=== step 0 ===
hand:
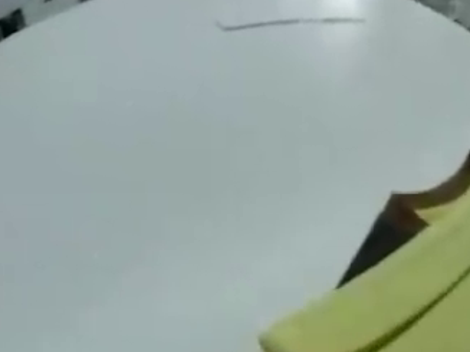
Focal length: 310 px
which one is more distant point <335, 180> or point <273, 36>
point <273, 36>
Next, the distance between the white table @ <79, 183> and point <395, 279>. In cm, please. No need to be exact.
24
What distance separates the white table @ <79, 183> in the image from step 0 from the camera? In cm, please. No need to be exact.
22
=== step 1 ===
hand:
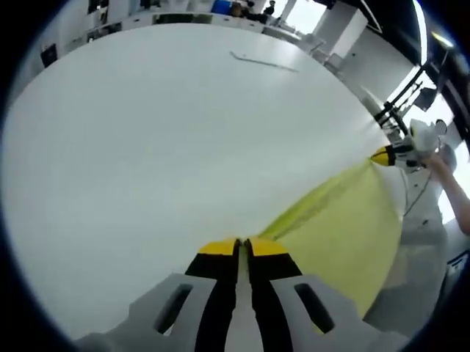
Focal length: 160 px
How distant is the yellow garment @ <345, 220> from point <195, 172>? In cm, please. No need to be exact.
19
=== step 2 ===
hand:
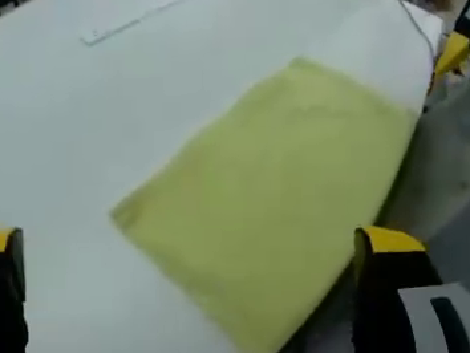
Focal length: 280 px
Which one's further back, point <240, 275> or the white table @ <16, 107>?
white table @ <16, 107>
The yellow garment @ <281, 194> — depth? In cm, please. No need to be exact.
30
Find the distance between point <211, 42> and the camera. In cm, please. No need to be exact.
46
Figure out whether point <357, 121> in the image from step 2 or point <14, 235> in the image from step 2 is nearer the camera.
point <14, 235> in the image from step 2
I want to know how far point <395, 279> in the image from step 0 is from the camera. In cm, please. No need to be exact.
15
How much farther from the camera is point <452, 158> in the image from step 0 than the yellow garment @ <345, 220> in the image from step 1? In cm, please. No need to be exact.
6
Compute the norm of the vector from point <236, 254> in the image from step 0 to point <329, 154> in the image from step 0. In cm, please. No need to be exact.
11
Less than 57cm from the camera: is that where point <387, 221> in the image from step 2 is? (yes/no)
Yes.
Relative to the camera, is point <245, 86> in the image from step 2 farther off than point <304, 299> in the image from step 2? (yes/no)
Yes.
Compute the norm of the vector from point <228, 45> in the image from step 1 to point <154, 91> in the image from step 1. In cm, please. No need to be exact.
35
